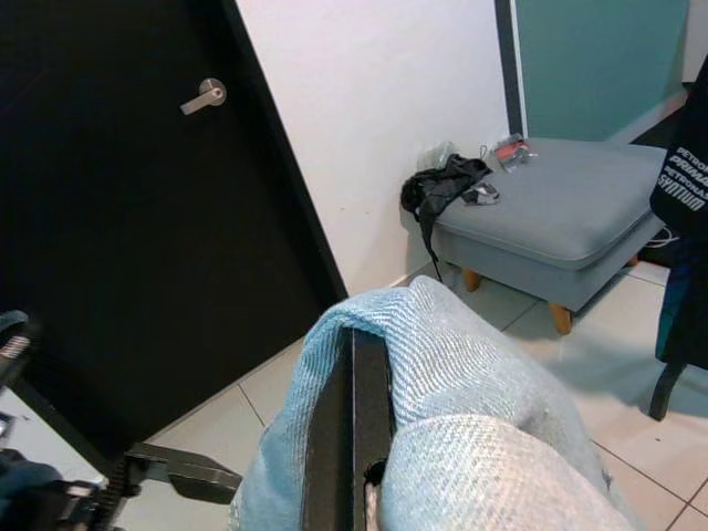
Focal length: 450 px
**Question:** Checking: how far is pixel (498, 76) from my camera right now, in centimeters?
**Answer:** Roughly 144.6 cm from the viewpoint.

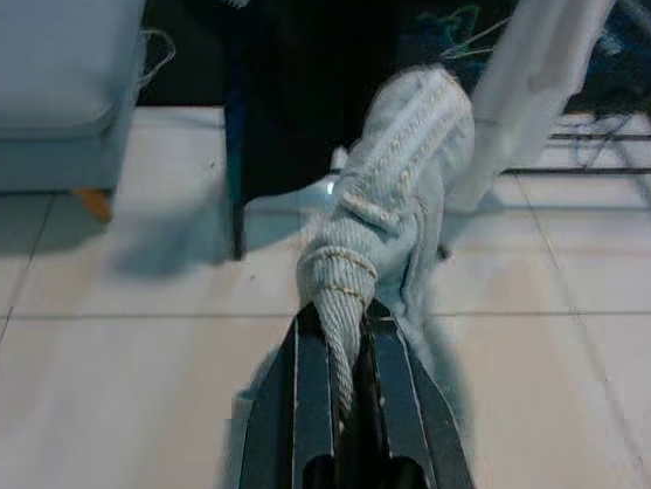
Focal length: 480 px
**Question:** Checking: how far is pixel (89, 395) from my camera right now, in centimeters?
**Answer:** Roughly 78.3 cm from the viewpoint.

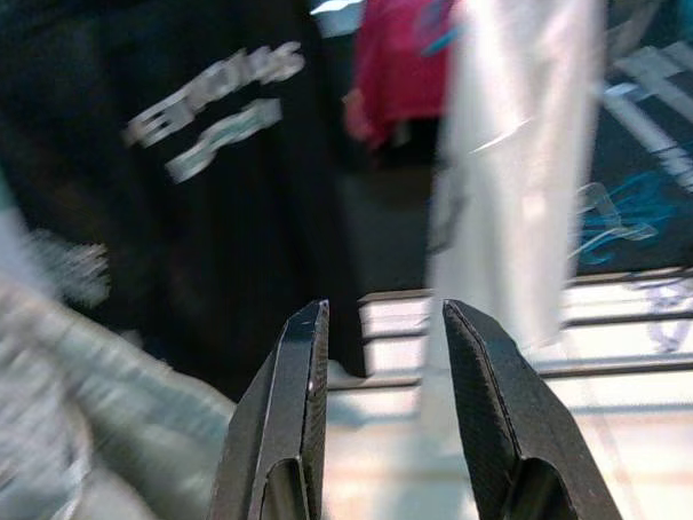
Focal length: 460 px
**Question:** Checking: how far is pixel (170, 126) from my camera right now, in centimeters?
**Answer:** Roughly 46.9 cm from the viewpoint.

